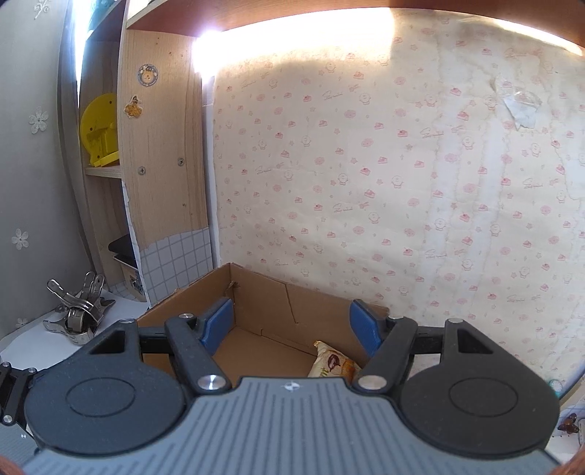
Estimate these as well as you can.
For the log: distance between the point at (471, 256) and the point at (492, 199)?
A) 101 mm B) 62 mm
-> B
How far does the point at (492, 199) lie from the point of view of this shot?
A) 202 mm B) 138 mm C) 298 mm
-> A
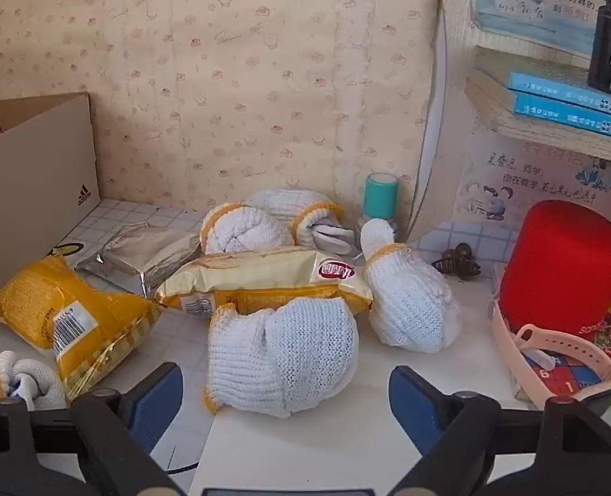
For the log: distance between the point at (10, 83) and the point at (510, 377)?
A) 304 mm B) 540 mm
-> B
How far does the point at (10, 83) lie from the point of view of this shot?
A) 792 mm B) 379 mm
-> B
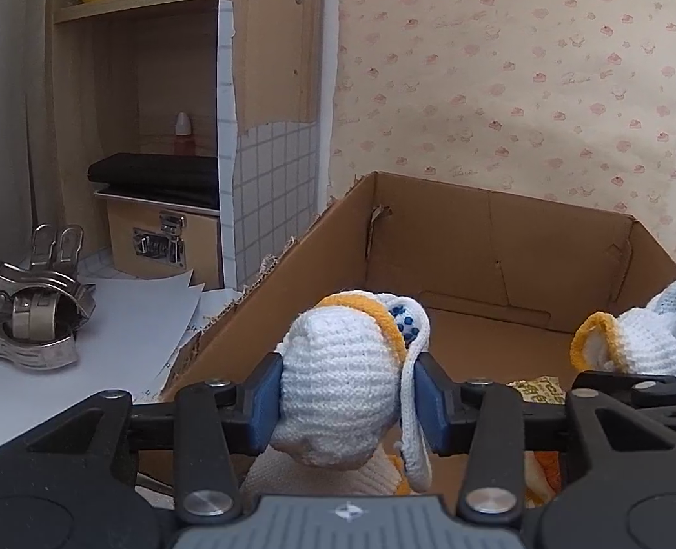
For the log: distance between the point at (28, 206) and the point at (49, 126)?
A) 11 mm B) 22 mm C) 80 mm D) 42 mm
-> C
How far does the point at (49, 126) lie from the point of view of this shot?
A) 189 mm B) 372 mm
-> B
